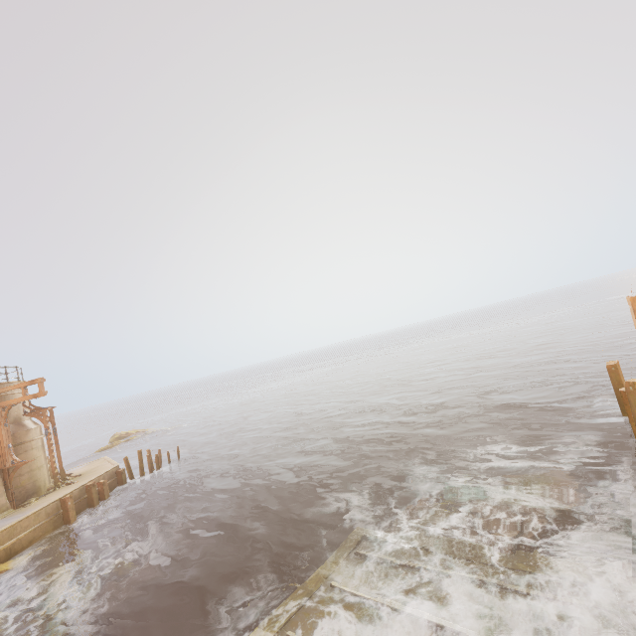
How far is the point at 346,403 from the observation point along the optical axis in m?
35.4

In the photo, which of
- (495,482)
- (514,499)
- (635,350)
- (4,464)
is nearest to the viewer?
(514,499)

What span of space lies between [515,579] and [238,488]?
1535cm

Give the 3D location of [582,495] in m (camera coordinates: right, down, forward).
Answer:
(8.28, 5.55, 9.95)

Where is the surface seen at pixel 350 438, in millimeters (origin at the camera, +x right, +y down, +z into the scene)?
(2318, 8668, 22828)

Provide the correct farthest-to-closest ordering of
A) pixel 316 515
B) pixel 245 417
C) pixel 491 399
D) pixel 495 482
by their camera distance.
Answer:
pixel 245 417, pixel 491 399, pixel 316 515, pixel 495 482

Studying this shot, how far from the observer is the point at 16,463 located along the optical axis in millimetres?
17312

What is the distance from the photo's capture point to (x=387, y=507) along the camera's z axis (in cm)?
1287

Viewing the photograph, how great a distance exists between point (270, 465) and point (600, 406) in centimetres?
1970

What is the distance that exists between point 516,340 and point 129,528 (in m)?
55.2

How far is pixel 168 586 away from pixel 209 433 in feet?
94.8

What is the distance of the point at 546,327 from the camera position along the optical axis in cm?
5869

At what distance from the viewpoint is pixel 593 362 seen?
87.6 ft

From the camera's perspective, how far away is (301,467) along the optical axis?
64.4 ft

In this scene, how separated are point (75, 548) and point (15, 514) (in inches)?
140

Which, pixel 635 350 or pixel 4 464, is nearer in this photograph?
pixel 4 464

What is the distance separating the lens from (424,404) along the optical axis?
87.8ft

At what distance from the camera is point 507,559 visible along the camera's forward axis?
7.84m

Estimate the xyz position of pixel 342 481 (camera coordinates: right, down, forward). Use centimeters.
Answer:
(124, 835, 1625)

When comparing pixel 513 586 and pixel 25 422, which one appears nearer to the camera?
pixel 513 586

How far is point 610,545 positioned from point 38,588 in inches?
764

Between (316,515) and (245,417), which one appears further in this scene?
(245,417)

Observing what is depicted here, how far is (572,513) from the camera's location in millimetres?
8953
